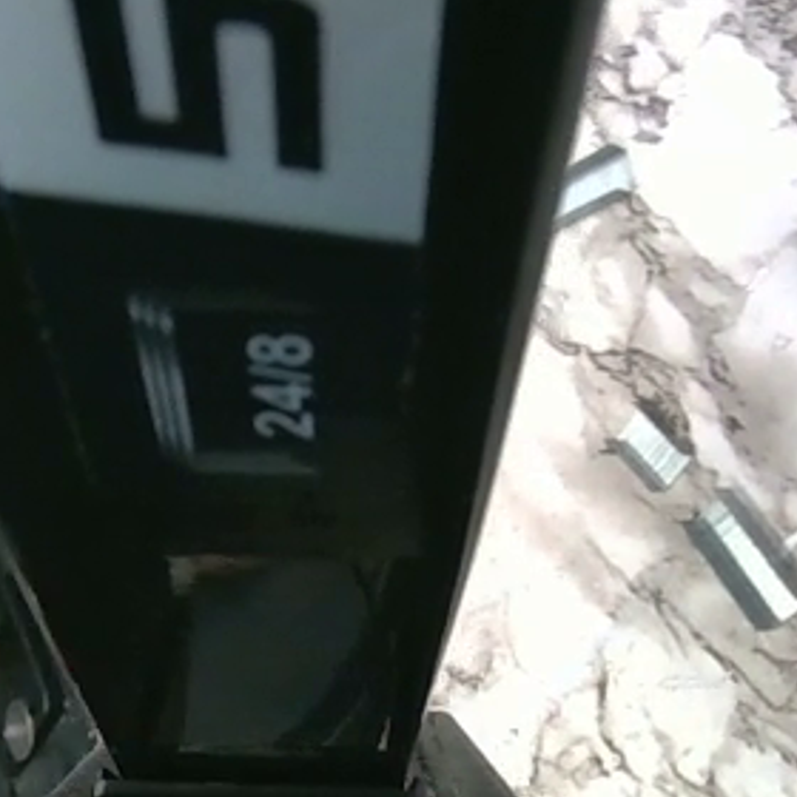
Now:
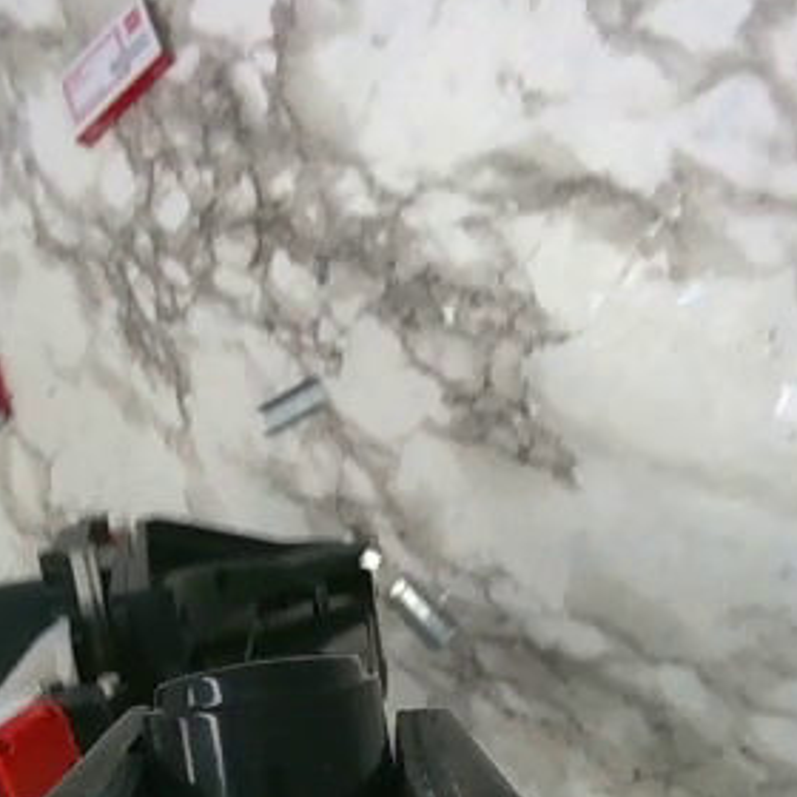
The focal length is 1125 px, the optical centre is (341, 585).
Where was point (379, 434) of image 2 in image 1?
[716, 247]
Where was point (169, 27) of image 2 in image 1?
out of view
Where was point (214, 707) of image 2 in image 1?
moved
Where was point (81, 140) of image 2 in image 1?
out of view
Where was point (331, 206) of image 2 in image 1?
out of view
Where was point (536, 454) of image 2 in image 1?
out of view
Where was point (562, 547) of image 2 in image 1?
out of view
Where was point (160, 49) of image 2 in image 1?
out of view
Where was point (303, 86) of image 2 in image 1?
out of view
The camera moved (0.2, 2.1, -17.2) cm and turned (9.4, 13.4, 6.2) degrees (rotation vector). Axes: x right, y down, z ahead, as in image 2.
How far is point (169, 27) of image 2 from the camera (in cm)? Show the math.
In image 1: out of view, so can't triangulate
Depth by eye ≈ 54.8 cm
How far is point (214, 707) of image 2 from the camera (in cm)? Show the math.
In image 1: it moved, so can't triangulate
Depth by eye ≈ 12.4 cm
